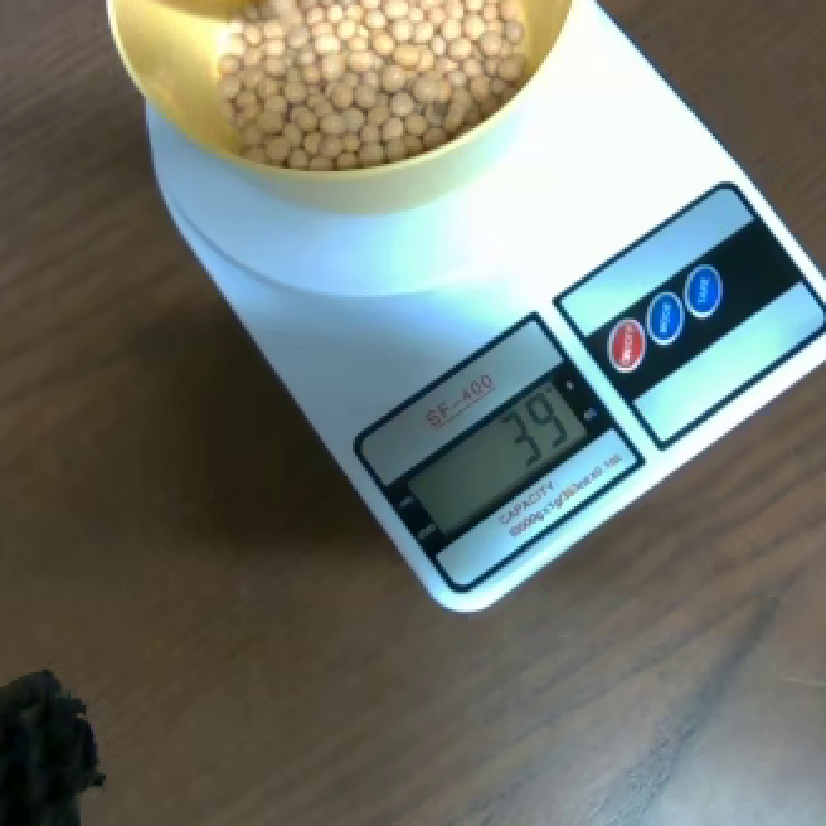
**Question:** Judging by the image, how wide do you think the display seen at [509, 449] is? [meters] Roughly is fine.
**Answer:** ~0.02 m

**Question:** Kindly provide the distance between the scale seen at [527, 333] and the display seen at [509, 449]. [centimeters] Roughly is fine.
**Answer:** ~3 cm

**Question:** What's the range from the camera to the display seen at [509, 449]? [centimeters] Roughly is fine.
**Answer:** ~24 cm

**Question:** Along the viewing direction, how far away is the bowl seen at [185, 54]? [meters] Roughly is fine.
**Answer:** ~0.21 m

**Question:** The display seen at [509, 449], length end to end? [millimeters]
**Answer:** ~51 mm

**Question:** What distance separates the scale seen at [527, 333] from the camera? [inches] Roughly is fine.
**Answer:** ~10 in

